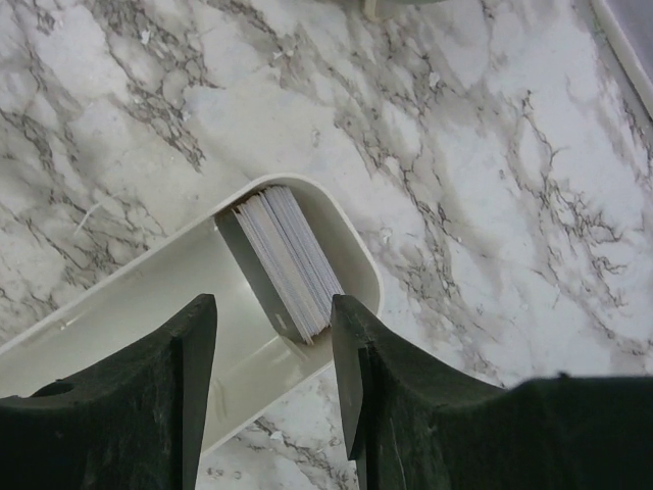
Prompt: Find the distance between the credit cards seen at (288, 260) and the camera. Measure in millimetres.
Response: 244 mm

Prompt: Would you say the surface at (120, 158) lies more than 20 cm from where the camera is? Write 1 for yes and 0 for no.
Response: 1

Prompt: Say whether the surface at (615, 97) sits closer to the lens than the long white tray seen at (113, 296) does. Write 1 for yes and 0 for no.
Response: 0

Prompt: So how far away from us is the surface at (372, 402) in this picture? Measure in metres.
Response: 0.086 m

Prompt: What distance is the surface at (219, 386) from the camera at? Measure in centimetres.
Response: 28.7 cm

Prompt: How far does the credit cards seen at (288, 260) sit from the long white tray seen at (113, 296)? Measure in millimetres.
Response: 120 mm

